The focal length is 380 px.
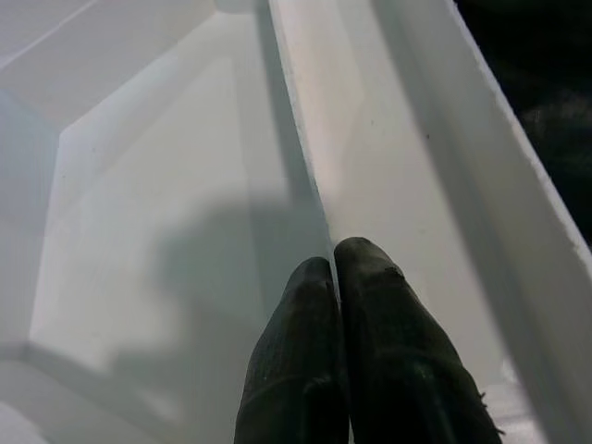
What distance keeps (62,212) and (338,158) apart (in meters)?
0.160

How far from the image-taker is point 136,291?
16.5 cm

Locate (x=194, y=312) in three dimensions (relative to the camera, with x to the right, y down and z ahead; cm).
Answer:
(-4.1, 3.6, 14.8)

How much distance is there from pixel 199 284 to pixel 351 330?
0.350 ft

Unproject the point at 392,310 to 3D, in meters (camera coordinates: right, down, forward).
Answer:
(0.016, 0.015, 0.064)

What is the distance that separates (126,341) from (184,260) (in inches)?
1.65

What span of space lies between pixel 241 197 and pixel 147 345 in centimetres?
7.5

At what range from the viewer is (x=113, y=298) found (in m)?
0.168

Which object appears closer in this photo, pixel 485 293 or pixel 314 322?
pixel 314 322

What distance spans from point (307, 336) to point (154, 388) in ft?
0.356

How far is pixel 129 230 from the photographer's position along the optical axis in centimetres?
17.8

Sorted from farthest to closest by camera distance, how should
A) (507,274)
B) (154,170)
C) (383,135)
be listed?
(154,170), (383,135), (507,274)

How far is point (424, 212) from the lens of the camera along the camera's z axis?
0.116m

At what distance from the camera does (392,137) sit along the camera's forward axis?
0.131 metres

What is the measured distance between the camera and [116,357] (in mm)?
156

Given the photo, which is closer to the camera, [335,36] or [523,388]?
[523,388]

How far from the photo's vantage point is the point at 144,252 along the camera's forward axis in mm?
170

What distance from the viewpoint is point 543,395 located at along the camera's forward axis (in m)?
0.087

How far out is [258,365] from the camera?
0.068 m

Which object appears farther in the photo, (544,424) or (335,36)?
(335,36)

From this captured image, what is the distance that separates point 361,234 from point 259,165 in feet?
0.234

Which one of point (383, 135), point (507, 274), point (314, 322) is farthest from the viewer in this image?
point (383, 135)

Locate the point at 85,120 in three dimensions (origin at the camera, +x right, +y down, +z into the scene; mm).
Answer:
(-156, -74, 272)
